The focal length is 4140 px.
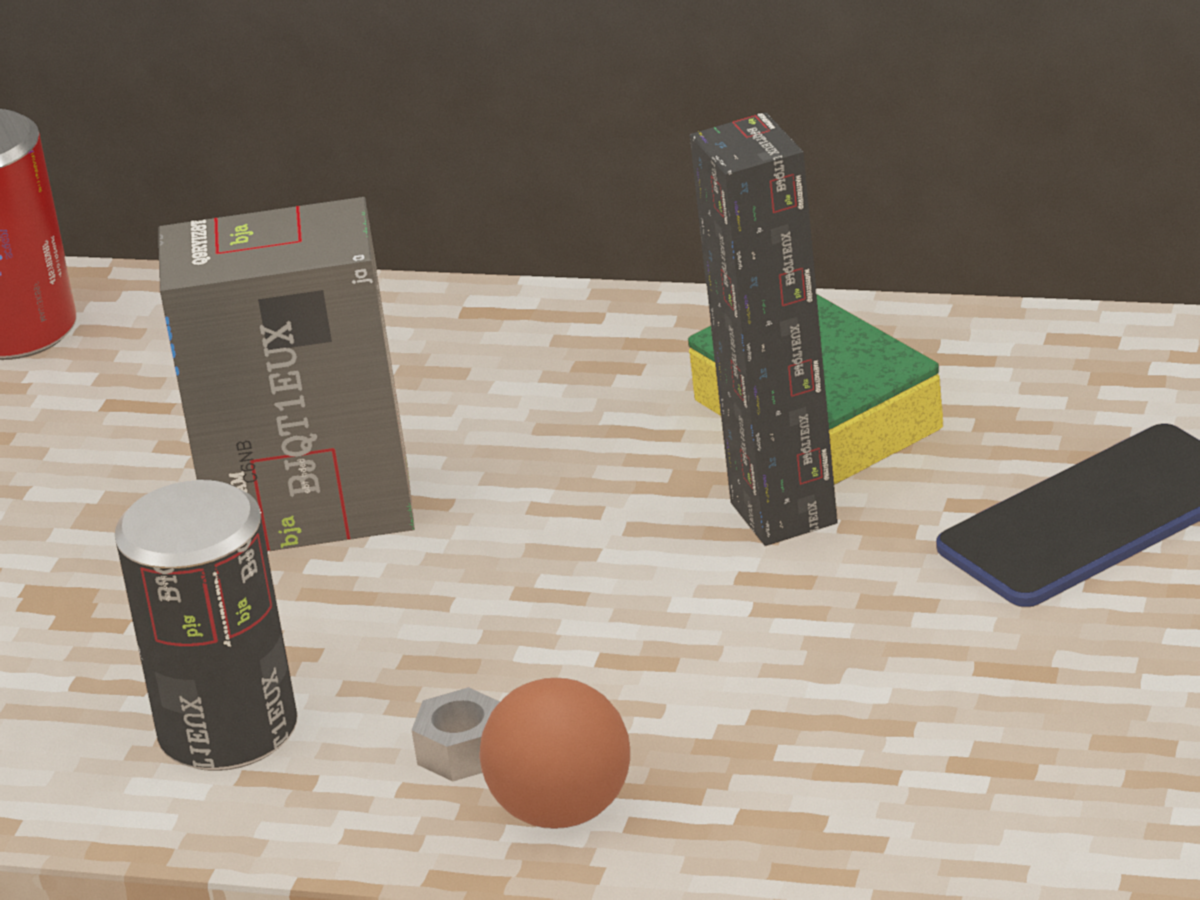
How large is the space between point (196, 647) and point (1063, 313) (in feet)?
1.763

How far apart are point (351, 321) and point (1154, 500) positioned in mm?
394

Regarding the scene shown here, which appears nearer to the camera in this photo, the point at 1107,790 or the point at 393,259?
the point at 1107,790

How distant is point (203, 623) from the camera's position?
1.849 metres

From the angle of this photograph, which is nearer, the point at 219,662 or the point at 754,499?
the point at 219,662

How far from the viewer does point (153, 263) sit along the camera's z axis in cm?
229.5

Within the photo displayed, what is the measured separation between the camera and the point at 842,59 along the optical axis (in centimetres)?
232.1

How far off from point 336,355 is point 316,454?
57 mm

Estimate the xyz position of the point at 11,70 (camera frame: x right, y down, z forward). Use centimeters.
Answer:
(-35.1, -22.6, 247.1)

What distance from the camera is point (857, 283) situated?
7.881 feet

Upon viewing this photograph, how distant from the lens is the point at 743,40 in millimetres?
2330

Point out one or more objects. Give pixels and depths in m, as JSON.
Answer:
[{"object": "ball", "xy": [555, 753], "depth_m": 1.795}, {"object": "box", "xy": [765, 327], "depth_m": 1.937}]

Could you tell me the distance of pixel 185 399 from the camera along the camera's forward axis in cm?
199.2

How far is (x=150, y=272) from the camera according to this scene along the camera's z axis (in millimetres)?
2287

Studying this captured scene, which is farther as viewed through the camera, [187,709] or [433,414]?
[433,414]

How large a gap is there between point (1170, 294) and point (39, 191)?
2.111 feet

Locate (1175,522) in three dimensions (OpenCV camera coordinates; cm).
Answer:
(27.4, 3.4, 196.9)

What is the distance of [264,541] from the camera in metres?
1.864
